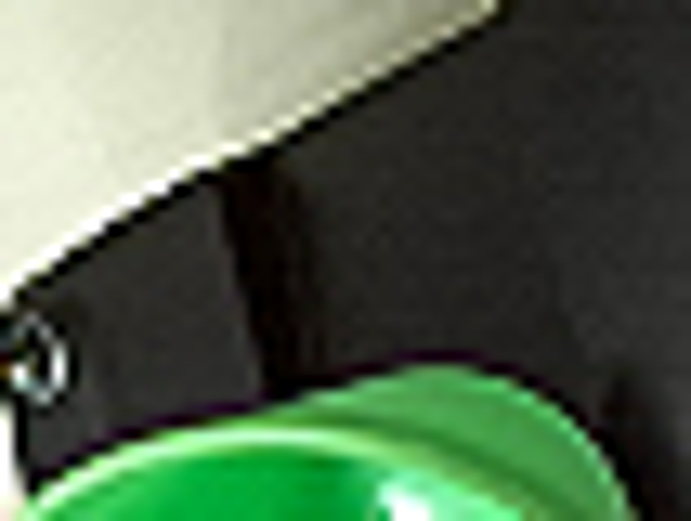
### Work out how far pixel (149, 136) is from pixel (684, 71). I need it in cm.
~67.4 cm

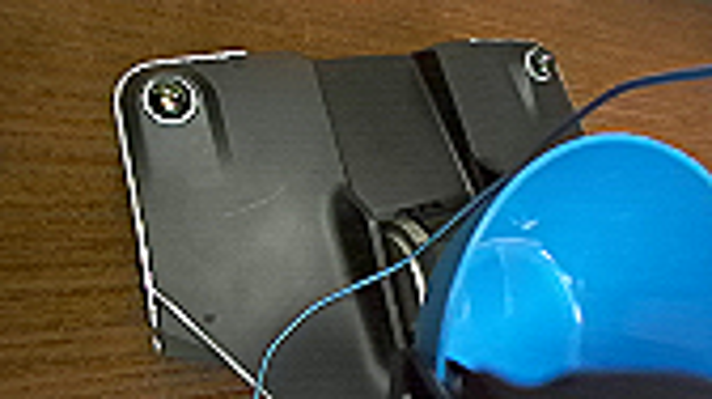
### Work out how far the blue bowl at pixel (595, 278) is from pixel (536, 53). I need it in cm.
~52.3 cm

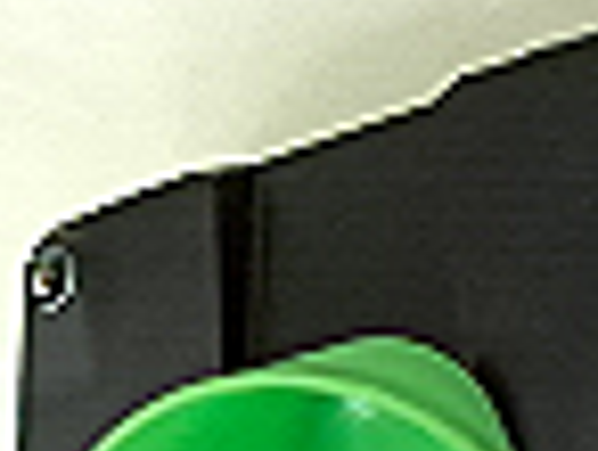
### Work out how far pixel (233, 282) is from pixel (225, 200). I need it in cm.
~6.9 cm

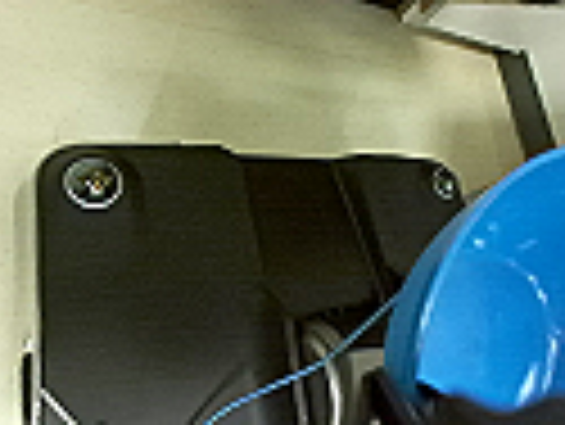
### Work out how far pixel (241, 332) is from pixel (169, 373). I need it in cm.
~8.0 cm

